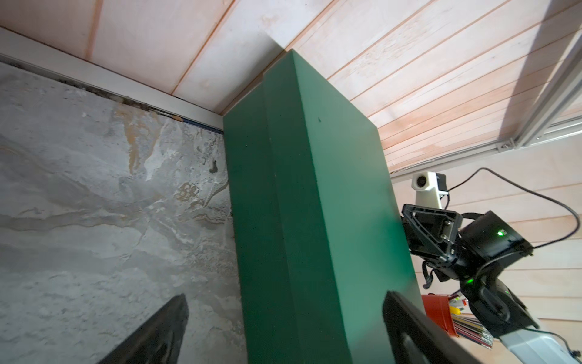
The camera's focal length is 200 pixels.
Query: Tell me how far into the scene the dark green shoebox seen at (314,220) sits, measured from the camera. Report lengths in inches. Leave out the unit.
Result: 6.1
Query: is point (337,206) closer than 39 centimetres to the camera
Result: yep
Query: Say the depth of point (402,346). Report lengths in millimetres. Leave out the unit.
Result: 82
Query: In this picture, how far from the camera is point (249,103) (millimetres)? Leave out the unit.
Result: 220
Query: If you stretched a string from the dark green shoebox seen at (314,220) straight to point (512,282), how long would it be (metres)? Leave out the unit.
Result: 0.799
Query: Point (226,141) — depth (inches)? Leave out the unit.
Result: 9.7
